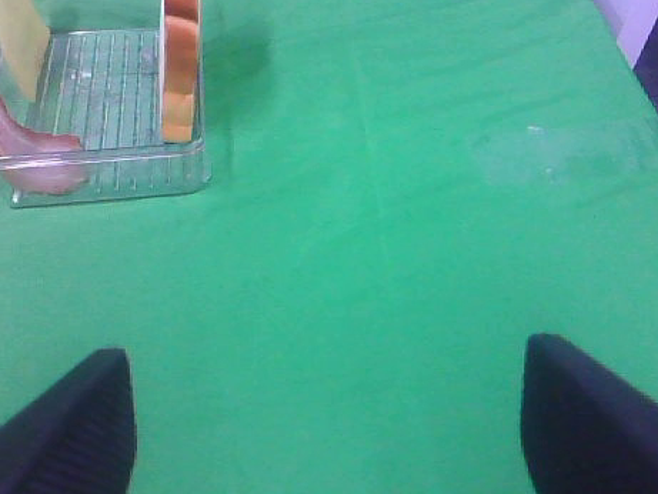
### which one closer to camera, the point at <241, 17> or the bread slice at <180, 17>?
bread slice at <180, 17>

### Who's farther from the camera here, the point at <520, 360> or the point at <634, 431>?
point at <520, 360>

### Need depth of the point at <221, 54> from the camera. I need it in centimeters.
52

### Can you see whether the point at <154, 421> or the point at <618, 463> is farther from the camera?
point at <154, 421>

### How far away does the point at <424, 90> sit from the point where this was shot? I need it in centimeters.
51

### The bread slice at <180, 17> from the point at <221, 54>, distance? I need it in centimeters.
13

### What is the distance between the point at <154, 421> and the point at <634, 431>, measured point to point? I need it in centimeters.
30

